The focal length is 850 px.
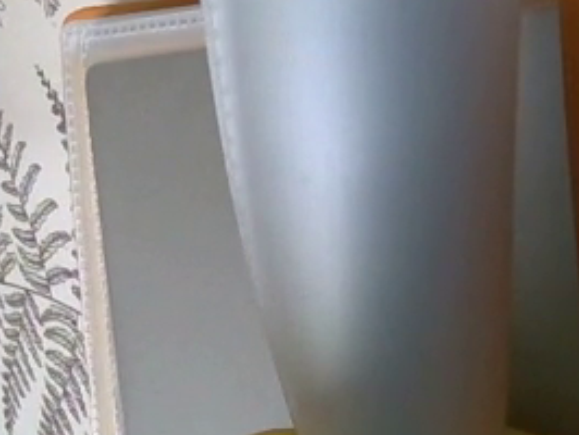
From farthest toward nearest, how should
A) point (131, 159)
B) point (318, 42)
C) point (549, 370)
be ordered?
1. point (131, 159)
2. point (549, 370)
3. point (318, 42)

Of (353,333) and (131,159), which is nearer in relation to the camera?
(353,333)

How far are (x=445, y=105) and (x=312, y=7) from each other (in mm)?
11

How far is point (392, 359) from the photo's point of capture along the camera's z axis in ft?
0.204

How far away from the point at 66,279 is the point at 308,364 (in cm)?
12.9

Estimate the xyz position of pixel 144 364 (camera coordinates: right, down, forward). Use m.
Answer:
(-0.020, 0.020, 0.125)

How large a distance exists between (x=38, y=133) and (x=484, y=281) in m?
0.141

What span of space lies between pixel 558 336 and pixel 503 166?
0.098 feet

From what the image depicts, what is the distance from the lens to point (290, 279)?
0.063 metres

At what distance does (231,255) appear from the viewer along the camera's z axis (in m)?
0.113

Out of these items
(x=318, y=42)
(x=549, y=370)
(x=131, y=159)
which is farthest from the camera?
(x=131, y=159)

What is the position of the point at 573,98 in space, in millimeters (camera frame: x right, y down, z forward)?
(26, -11, 76)

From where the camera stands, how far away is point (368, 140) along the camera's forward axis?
0.188ft

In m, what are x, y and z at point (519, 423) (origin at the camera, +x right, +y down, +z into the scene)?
(0.024, 0.022, 0.090)

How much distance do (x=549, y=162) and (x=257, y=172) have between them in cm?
3.4

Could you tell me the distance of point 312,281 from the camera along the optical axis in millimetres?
62

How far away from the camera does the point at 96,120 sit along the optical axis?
0.399ft

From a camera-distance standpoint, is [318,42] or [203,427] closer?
[318,42]

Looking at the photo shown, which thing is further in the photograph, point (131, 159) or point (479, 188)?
point (131, 159)

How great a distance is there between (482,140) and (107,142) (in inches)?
2.89

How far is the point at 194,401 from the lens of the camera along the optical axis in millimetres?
121

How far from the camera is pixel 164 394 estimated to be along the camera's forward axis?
12.4 cm

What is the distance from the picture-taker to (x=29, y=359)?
0.676 ft
